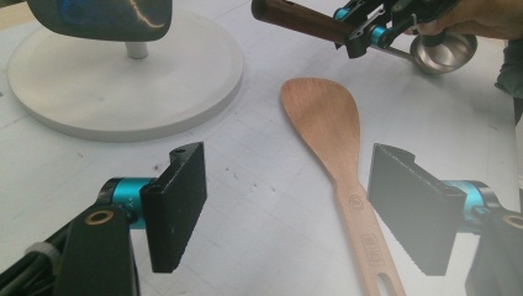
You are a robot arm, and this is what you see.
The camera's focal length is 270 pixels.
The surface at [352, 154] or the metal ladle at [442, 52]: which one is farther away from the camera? the metal ladle at [442, 52]
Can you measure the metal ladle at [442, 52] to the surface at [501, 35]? 5.4 cm
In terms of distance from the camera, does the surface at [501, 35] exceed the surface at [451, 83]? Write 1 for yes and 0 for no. 0
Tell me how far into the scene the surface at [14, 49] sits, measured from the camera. 25.8 cm
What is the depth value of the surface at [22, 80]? 22.1 cm
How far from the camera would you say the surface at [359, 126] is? 25.1 cm
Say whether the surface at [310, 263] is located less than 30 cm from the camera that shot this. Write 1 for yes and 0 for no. 1
